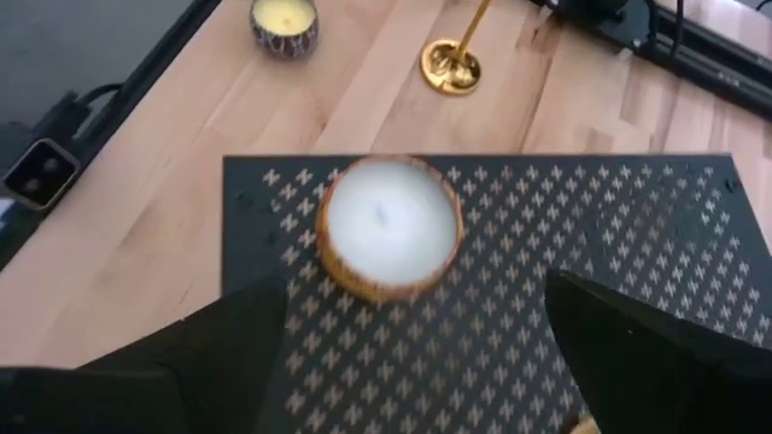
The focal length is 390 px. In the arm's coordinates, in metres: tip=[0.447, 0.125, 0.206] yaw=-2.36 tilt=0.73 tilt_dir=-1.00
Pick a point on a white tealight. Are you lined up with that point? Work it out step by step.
White tealight: at (392, 229)
Where the gripper would land if it went straight down: (373, 317)
Error right in the image ≈ 0.002 m
Error up in the image ≈ 0.032 m
Image right, in the arm's axes = (cos(yaw), sin(yaw)) = (cos(-2.36), sin(-2.36)) = (-0.710, -0.704)
Image up, in the arm's axes = (-sin(yaw), cos(yaw)) = (0.704, -0.710)
Move = error right · image right + error up · image up = 0.002 · (-0.710, -0.704) + 0.032 · (0.704, -0.710) = (0.021, -0.024) m
New position = tip + move = (0.447, 0.125) + (0.021, -0.024) = (0.468, 0.101) m
Length of the move = √(0.021² + (-0.024)²) = 0.032 m
Lined up (within 0.02 m)? 0.032 ≥ 0.02, so no
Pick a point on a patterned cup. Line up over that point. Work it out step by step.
Patterned cup: at (282, 18)
Where the gripper would land if it went straight down: (373, 317)
Error right in the image ≈ -0.071 m
Error up in the image ≈ 0.271 m
Image right, in the arm's axes = (cos(yaw), sin(yaw)) = (cos(-2.36), sin(-2.36)) = (-0.710, -0.704)
Image up, in the arm's axes = (-sin(yaw), cos(yaw)) = (0.704, -0.710)
Move = error right · image right + error up · image up = -0.071 · (-0.710, -0.704) + 0.271 · (0.704, -0.710) = (0.241, -0.142) m
New position = tip + move = (0.447, 0.125) + (0.241, -0.142) = (0.688, -0.017) m
Length of the move = √(0.241² + (-0.142)²) = 0.280 m
Lined up before the move (within 0.02 m)? 0.280 ≥ 0.02, so no
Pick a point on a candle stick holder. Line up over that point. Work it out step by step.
Candle stick holder: at (451, 70)
Where the gripper would land if it went straight down: (373, 317)
Error right in the image ≈ 0.097 m
Error up in the image ≈ 0.261 m
Image right, in the arm's axes = (cos(yaw), sin(yaw)) = (cos(-2.36), sin(-2.36)) = (-0.710, -0.704)
Image up, in the arm's axes = (-sin(yaw), cos(yaw)) = (0.704, -0.710)
Move = error right · image right + error up · image up = 0.097 · (-0.710, -0.704) + 0.261 · (0.704, -0.710) = (0.115, -0.254) m
New position = tip + move = (0.447, 0.125) + (0.115, -0.254) = (0.562, -0.129) m
Length of the move = √(0.115² + (-0.254)²) = 0.279 m
Lined up before the move (within 0.02 m)? 0.279 ≥ 0.02, so no
